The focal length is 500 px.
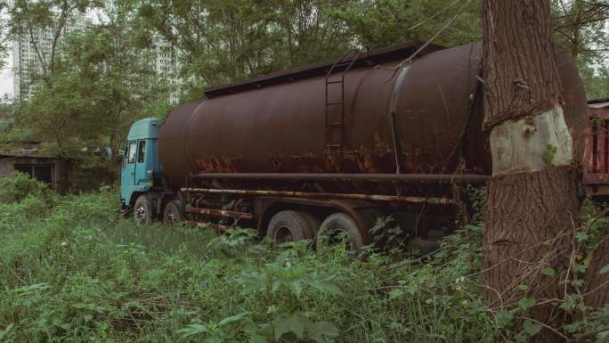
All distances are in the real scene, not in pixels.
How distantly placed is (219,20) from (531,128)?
41.8 feet

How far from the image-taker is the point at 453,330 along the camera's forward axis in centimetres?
317

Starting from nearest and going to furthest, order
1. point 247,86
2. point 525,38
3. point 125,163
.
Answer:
point 525,38 < point 247,86 < point 125,163

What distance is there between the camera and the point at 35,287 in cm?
410

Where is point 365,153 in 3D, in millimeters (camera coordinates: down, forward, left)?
(-232, 6465, -794)

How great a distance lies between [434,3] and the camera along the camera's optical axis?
1159 centimetres

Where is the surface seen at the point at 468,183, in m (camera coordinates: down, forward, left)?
(0.12, 5.36, -1.77)

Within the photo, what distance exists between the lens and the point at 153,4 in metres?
14.3

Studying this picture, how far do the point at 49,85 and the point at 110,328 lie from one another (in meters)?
18.7

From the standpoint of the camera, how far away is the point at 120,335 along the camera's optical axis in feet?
12.4

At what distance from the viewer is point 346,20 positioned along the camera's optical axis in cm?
1130

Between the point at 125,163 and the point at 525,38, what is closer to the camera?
the point at 525,38

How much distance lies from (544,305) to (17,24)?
24.2 m

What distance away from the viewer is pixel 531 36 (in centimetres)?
337

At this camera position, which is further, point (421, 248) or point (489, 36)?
point (421, 248)

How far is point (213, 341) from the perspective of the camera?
9.68ft

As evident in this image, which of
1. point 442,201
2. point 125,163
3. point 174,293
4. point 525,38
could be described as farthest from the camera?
point 125,163

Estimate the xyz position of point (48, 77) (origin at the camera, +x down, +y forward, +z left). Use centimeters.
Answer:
(-389, 2045, 1055)

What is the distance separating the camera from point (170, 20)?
48.9 feet

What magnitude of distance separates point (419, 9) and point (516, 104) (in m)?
8.52

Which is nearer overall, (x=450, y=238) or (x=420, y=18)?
(x=450, y=238)

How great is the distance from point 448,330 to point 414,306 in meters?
0.41

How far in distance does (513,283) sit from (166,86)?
18.8 meters
